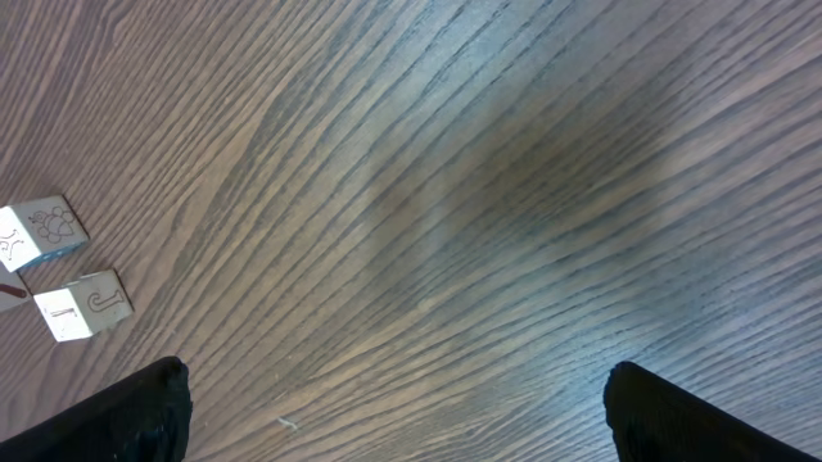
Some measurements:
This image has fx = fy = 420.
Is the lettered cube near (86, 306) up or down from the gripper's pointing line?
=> Down.
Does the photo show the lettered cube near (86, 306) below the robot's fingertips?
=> Nope.
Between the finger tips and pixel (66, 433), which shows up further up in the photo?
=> The finger tips.
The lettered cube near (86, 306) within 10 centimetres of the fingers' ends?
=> Nope.
